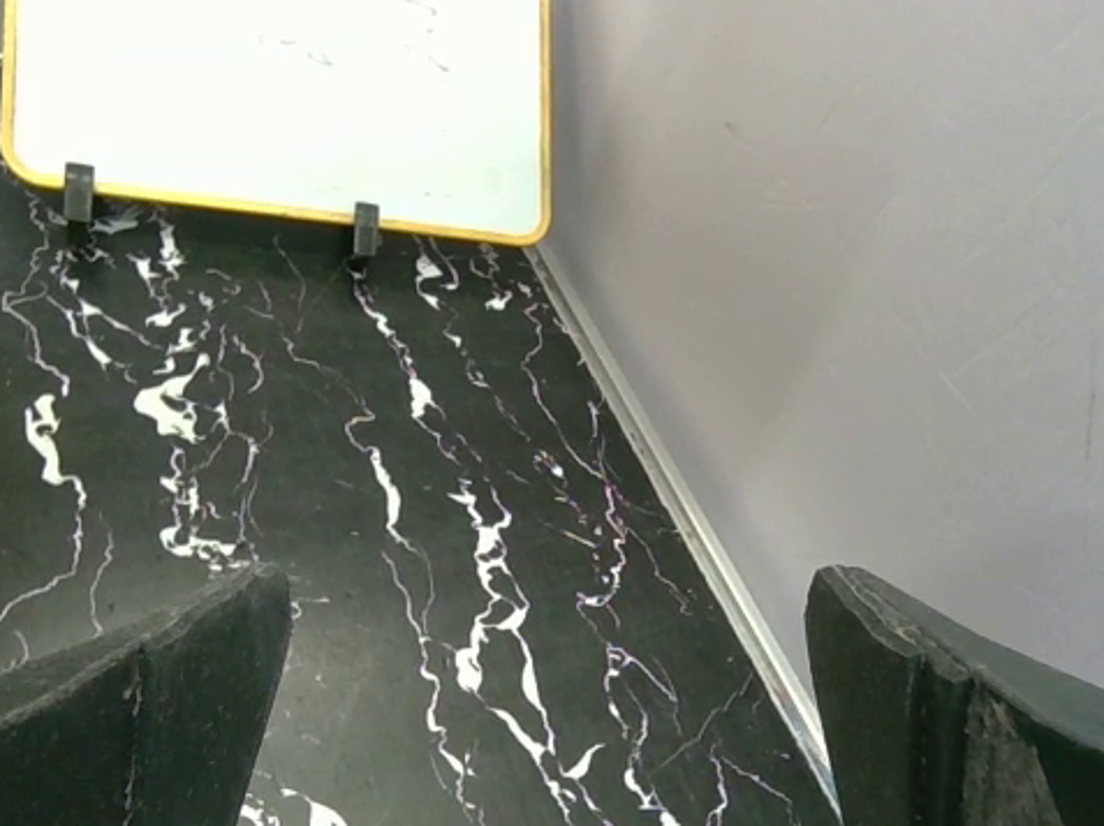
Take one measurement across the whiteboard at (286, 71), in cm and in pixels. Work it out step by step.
Physical size ≈ 29.9 cm
Edges: (5, 61), (549, 82)
Apparent size = √((549 - 5)² + (82 - 61)²) = 544 px
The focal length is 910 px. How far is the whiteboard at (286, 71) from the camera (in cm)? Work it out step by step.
Depth = focal length · physical size / apparent size = 910 · 29.9 / 544 = 50.0 cm
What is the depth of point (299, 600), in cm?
39.6
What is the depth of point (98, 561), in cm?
37.6
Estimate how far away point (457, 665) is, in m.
0.402
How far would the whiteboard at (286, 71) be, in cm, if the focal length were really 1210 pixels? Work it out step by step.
Depth = focal length · physical size / apparent size = 1210 · 29.9 / 544 = 66.5 cm
